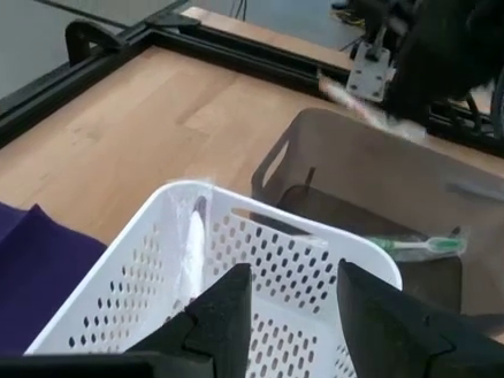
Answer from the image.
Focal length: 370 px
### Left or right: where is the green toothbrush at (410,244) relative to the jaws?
Compared with the jaws, the green toothbrush at (410,244) is off to the right.

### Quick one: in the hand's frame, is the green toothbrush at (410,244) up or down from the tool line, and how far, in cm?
The TCP, moving up or down in the gripper's frame to center on the green toothbrush at (410,244), needs to go 8 cm down.

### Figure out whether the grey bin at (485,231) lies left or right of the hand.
Horizontally, the grey bin at (485,231) is offset from the gripper to the right.

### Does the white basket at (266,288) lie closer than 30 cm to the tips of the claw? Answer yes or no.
yes

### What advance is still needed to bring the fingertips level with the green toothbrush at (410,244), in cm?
For the fingertips to be even with the green toothbrush at (410,244), the arm must advance 20 cm.

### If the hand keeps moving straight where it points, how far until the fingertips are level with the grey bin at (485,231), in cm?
Ignoring sideways offset, the grey bin at (485,231) is ahead of the fingertips along the gripper's axis by 19 cm.

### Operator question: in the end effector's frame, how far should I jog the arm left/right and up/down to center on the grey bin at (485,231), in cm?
The in-plane displacement from the gripper axis to the grey bin at (485,231) amounts to 18 cm right and 7 cm down.

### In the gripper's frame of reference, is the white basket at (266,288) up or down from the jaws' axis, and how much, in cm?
The up/down move of the end effector in its own frame that lines it up with the white basket at (266,288) is 9 cm down.

